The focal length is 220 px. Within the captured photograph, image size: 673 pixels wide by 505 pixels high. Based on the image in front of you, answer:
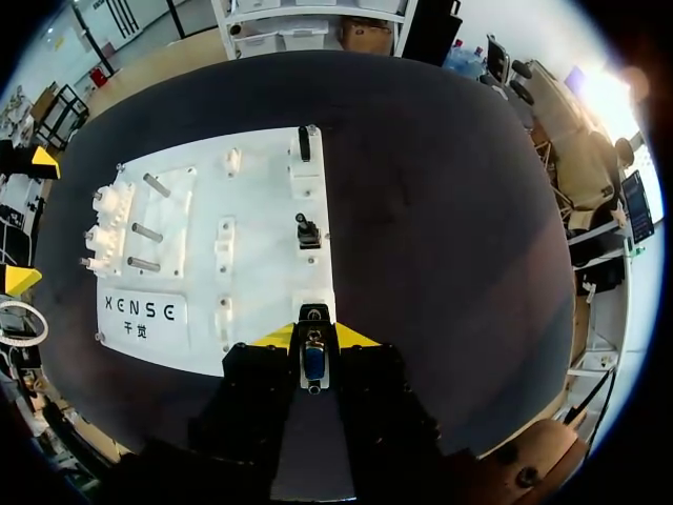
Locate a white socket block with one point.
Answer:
(312, 298)

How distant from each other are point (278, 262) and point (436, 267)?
14.9 cm

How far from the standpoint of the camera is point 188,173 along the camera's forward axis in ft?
0.662

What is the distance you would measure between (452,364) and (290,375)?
7.55 inches

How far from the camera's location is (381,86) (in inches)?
10.16

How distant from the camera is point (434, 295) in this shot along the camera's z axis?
0.190 m

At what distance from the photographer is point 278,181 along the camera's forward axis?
0.677 feet

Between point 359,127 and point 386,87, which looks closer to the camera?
point 359,127

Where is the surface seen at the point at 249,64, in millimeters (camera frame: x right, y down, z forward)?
(-125, -307, 268)

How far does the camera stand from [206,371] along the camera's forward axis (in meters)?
0.162

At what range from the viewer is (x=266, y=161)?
212 mm

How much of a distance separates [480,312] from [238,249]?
0.251 metres

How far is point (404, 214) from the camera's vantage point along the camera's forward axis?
0.683 ft

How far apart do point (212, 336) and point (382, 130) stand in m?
0.283

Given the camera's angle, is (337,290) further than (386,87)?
No

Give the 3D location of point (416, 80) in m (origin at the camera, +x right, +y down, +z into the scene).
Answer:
(0.155, -0.277, 0.271)

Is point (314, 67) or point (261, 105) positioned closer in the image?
point (261, 105)

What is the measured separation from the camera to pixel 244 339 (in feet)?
0.562
